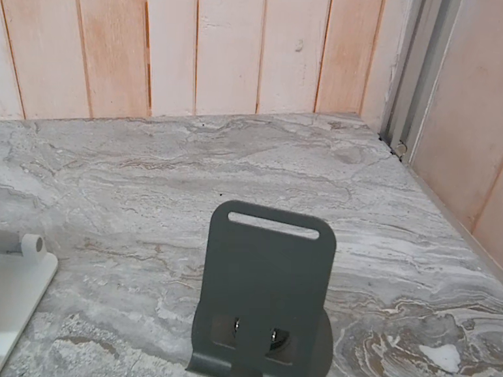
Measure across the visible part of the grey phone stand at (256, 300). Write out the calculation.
True span ≈ 6.0 cm
Endpoints: (201, 291), (325, 313)
Span in pixels = √((325 − 201)² + (313 − 291)²) = 126 px
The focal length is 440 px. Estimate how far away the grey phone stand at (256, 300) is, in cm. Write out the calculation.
Depth = focal length × true span ÷ span in pixels = 440 × 6.0 ÷ 126 = 21.0 cm
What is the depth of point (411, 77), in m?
0.460
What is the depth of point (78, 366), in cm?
24.2
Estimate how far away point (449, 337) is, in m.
0.262
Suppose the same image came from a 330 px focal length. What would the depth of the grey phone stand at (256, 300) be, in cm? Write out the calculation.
Depth = focal length × true span ÷ span in pixels = 330 × 6.0 ÷ 126 = 15.7 cm
